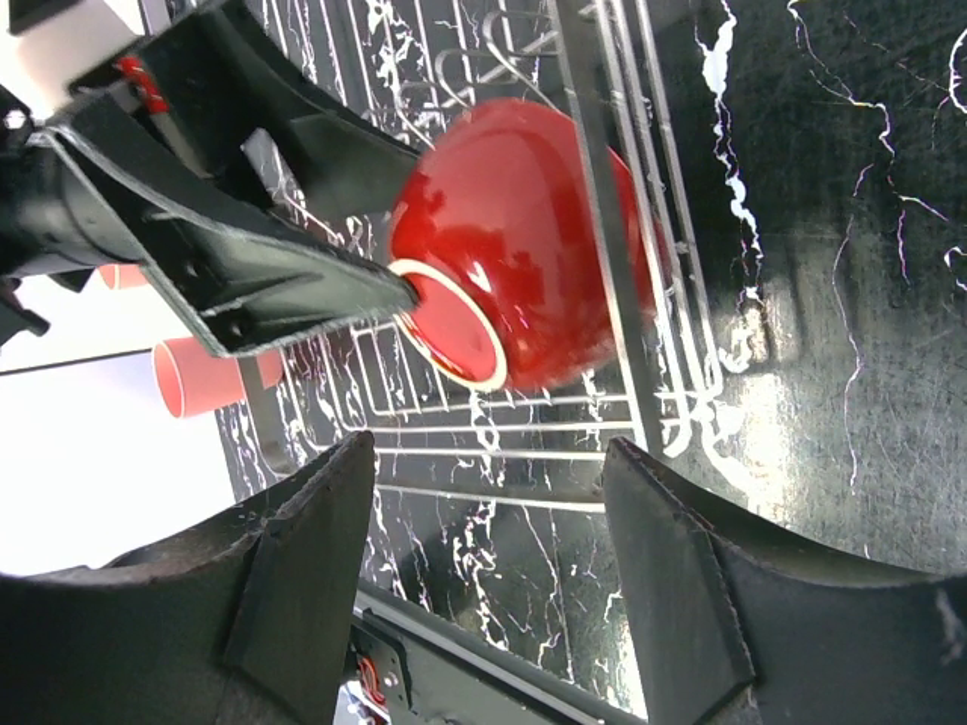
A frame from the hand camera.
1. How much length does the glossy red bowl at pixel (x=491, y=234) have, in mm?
Somewhere around 104 mm.
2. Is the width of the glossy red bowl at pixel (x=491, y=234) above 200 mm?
No.
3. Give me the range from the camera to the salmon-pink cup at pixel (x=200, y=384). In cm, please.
Looks like 53.8 cm.
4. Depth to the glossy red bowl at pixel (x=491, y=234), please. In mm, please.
It's 197 mm away.
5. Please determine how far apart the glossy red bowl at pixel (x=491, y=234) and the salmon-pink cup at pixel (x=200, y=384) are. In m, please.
It comes to 0.437 m.
